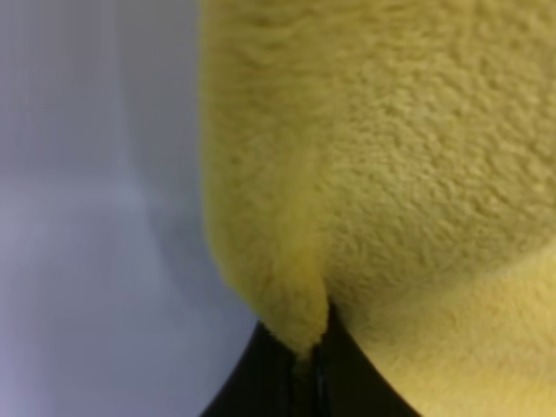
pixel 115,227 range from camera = 10.6 cm
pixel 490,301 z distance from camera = 11.6 cm
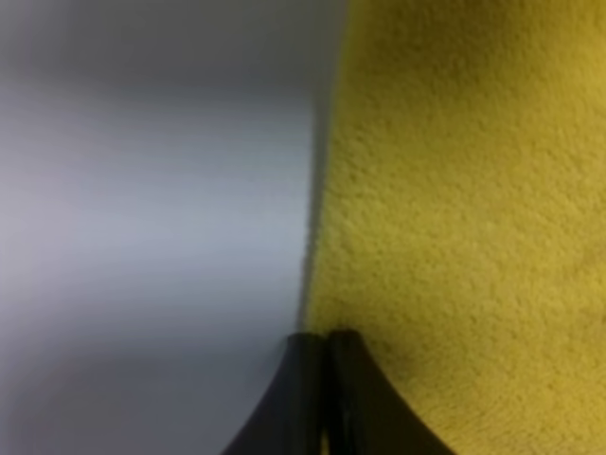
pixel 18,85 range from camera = 9.6 cm
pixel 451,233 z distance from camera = 11.0 cm
